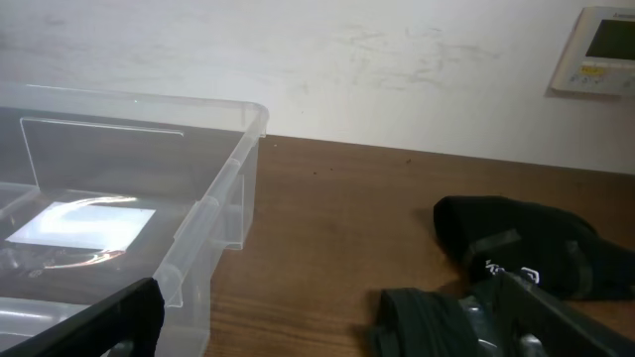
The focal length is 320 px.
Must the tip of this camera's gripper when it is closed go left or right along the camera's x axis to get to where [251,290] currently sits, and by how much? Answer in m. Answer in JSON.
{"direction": "left", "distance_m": 0.060}

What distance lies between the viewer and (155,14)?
21.40 inches

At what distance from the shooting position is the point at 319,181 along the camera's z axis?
1.610 ft

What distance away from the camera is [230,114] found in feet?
1.116

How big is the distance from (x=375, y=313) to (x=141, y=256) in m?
0.241

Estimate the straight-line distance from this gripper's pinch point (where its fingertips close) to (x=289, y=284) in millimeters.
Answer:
234

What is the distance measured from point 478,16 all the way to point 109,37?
62.0cm

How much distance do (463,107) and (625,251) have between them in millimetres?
302

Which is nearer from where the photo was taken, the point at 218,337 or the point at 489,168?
the point at 218,337

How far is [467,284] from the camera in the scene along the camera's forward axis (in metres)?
0.332

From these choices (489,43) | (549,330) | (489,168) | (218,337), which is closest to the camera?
(549,330)

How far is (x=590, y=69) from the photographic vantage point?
0.486 metres

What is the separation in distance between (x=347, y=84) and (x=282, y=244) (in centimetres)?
32.4

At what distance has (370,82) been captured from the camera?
55.5 centimetres

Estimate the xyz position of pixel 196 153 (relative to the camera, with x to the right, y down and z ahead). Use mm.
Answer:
(-137, -28, 374)

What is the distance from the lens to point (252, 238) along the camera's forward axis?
37.0cm

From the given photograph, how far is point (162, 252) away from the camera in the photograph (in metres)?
0.338

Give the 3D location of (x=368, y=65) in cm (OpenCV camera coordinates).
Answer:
(9.1, -18.7, 54.1)

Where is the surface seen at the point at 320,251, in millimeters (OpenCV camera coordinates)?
(7, 83, 360)

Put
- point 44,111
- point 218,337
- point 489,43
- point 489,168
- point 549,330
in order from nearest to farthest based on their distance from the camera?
point 549,330 < point 218,337 < point 44,111 < point 489,43 < point 489,168

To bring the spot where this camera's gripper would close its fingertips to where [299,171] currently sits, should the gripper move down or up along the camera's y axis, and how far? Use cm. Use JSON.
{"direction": "up", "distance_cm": 4.5}

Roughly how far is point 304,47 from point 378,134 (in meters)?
0.205

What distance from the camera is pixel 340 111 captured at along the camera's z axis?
0.591 meters

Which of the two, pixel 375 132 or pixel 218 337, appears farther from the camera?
pixel 375 132

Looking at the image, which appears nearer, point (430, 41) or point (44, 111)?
point (44, 111)

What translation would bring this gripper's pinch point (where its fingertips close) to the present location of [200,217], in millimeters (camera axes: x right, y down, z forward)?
(-66, -11, 92)

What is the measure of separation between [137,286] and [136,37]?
620 mm
